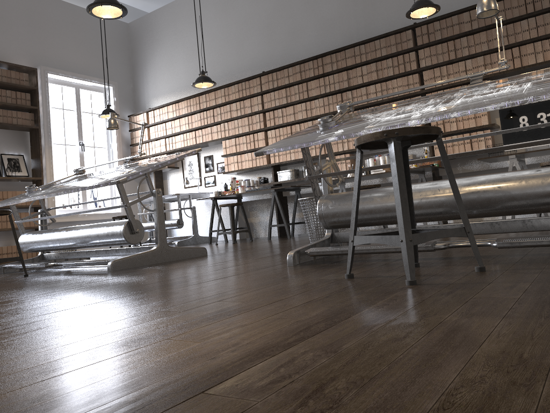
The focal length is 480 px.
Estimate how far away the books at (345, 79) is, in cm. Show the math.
Edge pixels: (344, 71), (345, 87)
True size ≈ 22.0 cm
Apparent size = √((345 − 344)² + (87 − 71)²) = 16 px
Depth = focal length × true size ÷ apparent size = 480 × 22.0 ÷ 16 = 660.0 cm
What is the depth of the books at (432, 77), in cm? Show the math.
Edge pixels: (431, 69), (432, 83)
True size ≈ 16.5 cm
Apparent size = √((432 − 431)² + (83 − 69)²) = 14 px
Depth = focal length × true size ÷ apparent size = 480 × 16.5 ÷ 14 = 565.7 cm
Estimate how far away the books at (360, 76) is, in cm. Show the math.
Edge pixels: (359, 67), (360, 83)
True size ≈ 21.7 cm
Apparent size = √((360 − 359)² + (83 − 67)²) = 16 px
Depth = focal length × true size ÷ apparent size = 480 × 21.7 ÷ 16 = 651.0 cm
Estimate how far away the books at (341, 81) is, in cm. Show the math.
Edge pixels: (341, 72), (340, 89)
True size ≈ 22.1 cm
Apparent size = √((341 − 340)² + (89 − 72)²) = 17 px
Depth = focal length × true size ÷ apparent size = 480 × 22.1 ÷ 17 = 624.0 cm
